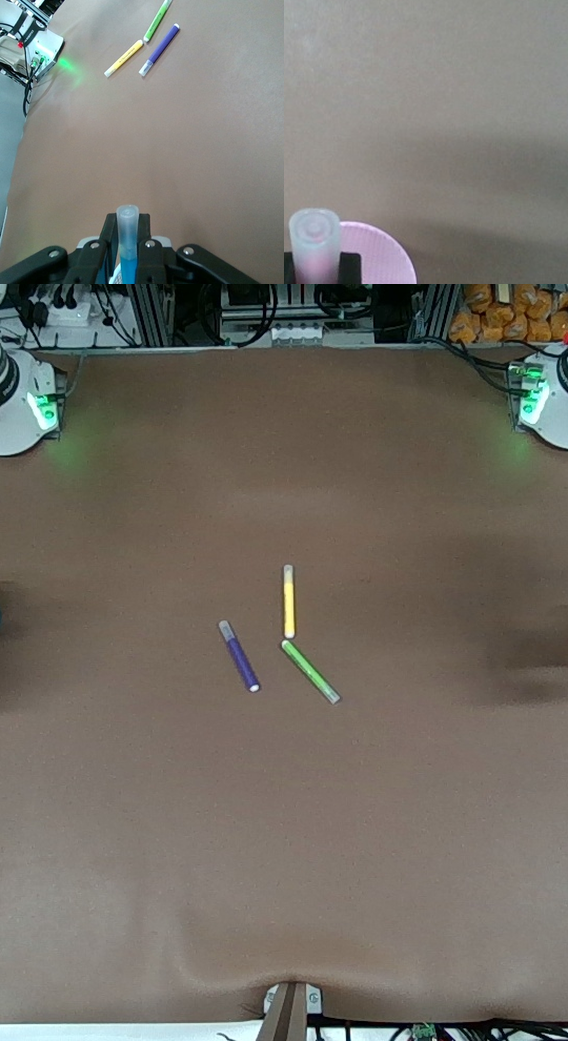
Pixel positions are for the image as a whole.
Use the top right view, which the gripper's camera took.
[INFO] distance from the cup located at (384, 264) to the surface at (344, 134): 3.2in
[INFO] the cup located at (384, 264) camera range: 10.5in
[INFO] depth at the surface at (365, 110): 10.7in
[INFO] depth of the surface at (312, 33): 10.4in
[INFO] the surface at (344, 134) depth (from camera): 10.7in
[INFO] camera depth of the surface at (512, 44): 10.6in
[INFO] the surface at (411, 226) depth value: 11.1in
